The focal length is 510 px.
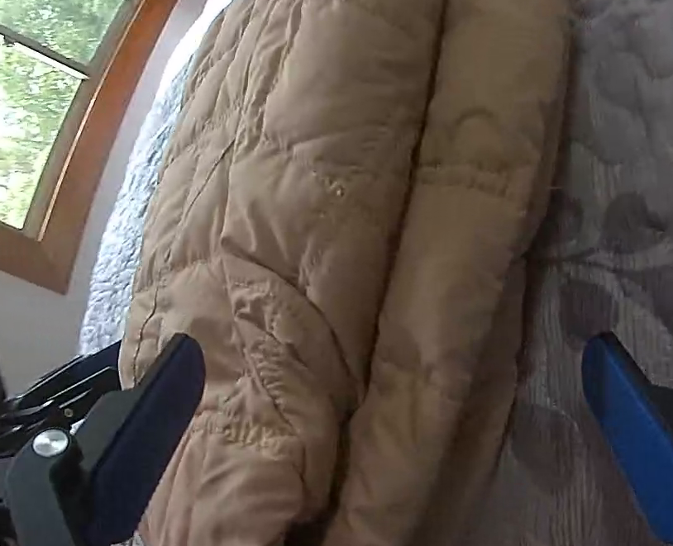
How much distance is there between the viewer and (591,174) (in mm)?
142

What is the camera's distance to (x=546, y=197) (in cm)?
14.6

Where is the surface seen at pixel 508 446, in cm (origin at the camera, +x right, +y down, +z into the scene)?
(5.2, 5.6, 14.5)

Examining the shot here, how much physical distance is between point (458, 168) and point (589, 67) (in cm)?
7.7

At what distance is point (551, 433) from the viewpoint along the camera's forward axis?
5.27 inches

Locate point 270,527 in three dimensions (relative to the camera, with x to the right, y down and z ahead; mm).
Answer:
(-18, 65, 116)

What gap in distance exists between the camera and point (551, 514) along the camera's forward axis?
0.413 ft

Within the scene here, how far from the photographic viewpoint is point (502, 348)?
14.7 cm

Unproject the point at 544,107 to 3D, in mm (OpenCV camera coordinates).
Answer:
(54, -43, 119)

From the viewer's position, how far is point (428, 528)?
0.477 feet

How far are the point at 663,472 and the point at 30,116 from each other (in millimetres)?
2022

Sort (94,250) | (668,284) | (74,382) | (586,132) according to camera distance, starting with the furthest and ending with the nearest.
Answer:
(94,250) → (74,382) → (586,132) → (668,284)

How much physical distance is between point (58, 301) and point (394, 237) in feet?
5.511

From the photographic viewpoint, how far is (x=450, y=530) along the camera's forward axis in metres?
0.147

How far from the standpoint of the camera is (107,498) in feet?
0.245

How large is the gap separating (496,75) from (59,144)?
1.884 m

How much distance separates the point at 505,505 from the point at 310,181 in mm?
114

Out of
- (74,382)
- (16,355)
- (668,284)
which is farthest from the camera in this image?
(16,355)

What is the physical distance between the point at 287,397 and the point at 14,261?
1689 mm

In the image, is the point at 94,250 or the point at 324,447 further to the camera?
the point at 94,250

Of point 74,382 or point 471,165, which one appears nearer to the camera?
point 471,165

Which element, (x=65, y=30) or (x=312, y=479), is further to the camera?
(x=65, y=30)

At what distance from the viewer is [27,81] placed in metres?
1.576
